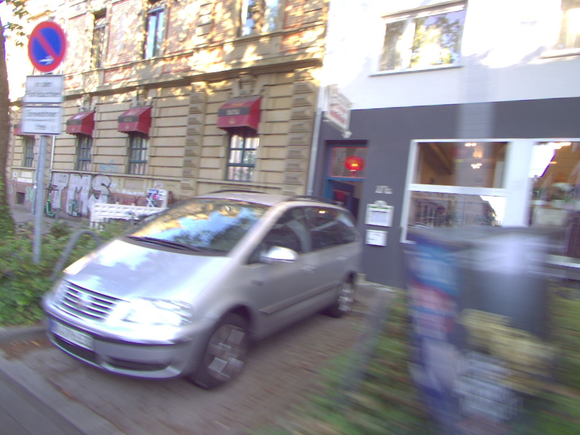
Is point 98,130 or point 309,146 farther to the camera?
point 98,130

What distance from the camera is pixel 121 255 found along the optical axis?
317 cm

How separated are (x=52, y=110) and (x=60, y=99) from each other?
17 centimetres

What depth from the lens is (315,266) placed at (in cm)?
426

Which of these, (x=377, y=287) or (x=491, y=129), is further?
(x=377, y=287)

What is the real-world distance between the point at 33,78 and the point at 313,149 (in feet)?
19.8

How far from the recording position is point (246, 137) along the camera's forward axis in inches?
404

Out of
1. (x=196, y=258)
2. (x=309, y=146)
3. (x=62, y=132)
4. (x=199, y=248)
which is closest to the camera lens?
(x=196, y=258)

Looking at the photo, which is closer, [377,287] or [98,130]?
[377,287]

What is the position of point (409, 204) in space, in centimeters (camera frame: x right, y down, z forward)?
(263, -28, 784)

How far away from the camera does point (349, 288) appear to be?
5.46 m

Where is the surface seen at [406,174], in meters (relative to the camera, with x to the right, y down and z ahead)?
(2.54, -0.90, 7.83)

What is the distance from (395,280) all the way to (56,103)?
6688mm

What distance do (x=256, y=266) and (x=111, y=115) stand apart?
1296cm

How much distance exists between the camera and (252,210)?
3976 mm

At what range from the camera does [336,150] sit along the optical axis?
33.7 ft

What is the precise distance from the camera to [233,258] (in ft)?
10.2

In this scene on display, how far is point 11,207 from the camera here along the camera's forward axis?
5438 millimetres

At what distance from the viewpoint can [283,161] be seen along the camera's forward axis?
947cm

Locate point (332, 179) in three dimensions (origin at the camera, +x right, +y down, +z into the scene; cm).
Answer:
(107, -90, 904)

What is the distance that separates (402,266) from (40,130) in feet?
22.0

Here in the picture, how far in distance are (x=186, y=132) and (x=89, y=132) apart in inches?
211

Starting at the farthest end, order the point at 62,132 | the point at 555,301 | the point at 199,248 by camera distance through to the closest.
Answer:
the point at 62,132 → the point at 199,248 → the point at 555,301
